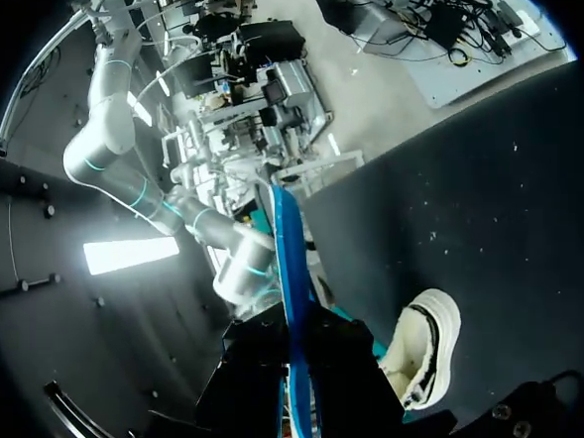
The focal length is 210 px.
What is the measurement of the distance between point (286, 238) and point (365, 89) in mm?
1416

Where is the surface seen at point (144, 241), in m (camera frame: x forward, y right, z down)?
(2.184, -1.887, 0.259)

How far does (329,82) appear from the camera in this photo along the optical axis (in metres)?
1.452

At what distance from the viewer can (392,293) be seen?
1.067 feet

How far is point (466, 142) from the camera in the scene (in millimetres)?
122

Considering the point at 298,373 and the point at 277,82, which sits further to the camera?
the point at 277,82

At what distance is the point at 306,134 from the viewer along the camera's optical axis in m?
2.126

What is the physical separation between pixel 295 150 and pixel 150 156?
302.6 centimetres

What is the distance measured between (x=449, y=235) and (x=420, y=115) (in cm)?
96.0

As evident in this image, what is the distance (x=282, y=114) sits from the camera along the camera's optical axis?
207.6 cm

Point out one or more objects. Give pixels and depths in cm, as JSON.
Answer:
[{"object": "shoe", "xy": [425, 360], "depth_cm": 16.3}, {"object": "insole", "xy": [290, 254], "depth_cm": 9.3}]

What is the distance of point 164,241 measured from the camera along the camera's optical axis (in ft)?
9.206

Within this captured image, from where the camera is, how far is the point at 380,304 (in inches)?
14.97

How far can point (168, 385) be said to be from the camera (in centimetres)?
201.9

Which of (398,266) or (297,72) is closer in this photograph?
(398,266)

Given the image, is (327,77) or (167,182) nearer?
(327,77)

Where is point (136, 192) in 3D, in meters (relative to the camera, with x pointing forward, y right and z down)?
(0.443, -0.414, -0.075)

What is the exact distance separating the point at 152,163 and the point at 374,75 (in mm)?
4204
